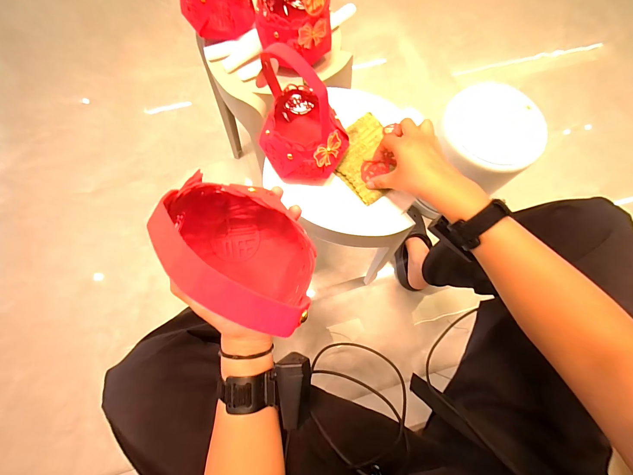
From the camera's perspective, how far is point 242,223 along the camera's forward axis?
291 mm

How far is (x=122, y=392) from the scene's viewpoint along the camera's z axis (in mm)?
322

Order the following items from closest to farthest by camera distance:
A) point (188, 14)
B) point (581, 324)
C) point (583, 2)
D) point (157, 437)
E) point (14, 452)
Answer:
point (581, 324) → point (157, 437) → point (188, 14) → point (14, 452) → point (583, 2)

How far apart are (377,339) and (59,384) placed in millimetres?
894

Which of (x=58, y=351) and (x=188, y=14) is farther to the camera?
(x=58, y=351)

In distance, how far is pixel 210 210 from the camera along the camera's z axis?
0.926 feet

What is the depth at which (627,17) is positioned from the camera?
1107 millimetres

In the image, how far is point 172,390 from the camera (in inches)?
12.99

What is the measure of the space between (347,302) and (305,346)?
170 mm

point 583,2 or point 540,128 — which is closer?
point 540,128

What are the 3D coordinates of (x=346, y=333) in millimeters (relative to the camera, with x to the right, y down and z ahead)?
(87, 274, 817)

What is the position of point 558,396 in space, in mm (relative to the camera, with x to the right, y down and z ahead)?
(286, 187, 339)

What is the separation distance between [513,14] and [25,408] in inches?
81.29

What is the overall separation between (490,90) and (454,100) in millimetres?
85

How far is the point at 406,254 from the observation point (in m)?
0.815

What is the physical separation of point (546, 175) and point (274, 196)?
1.056 meters

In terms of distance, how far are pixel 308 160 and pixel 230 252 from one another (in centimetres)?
17.7

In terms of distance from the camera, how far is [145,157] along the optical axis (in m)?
0.966

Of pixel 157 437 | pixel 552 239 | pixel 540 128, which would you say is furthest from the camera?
pixel 540 128

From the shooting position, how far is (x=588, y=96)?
1.037m

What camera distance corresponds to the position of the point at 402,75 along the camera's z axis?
1.092m

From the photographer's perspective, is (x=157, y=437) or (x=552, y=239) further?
(x=552, y=239)

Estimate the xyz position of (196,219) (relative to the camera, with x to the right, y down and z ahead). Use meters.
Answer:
(-0.116, -0.017, 0.276)
